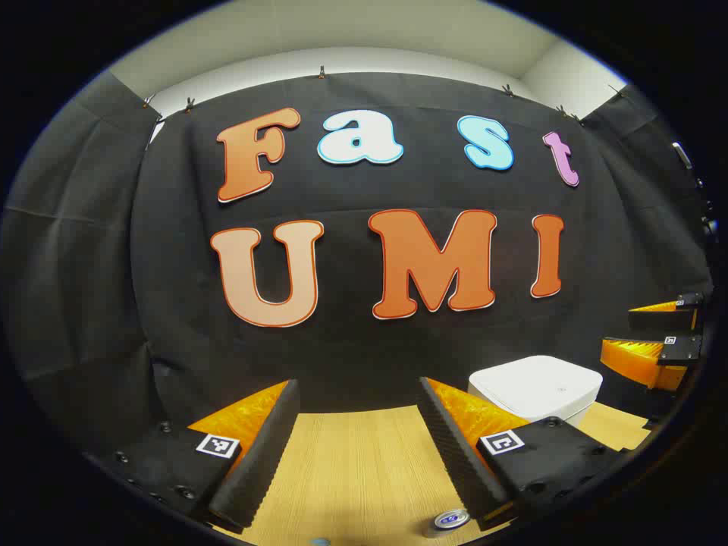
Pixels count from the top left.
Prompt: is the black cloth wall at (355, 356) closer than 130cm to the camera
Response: Yep

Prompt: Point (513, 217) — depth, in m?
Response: 0.580m or so.

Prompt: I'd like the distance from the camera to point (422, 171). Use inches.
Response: That's 23.2in.

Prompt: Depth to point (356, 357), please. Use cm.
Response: Looks like 60.6cm.

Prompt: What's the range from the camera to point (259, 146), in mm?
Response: Approximately 568mm.

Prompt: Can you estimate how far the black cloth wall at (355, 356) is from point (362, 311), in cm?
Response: roughly 14.4cm

